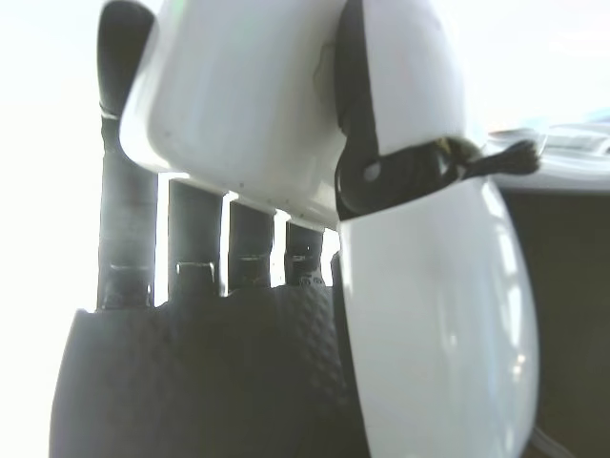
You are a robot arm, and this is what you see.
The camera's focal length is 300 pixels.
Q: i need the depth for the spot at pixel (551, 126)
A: 10.5 in
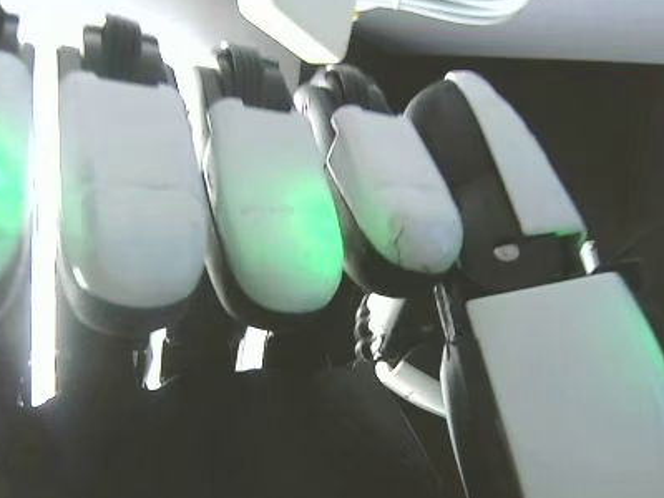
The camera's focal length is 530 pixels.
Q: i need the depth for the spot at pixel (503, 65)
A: 29.6 in
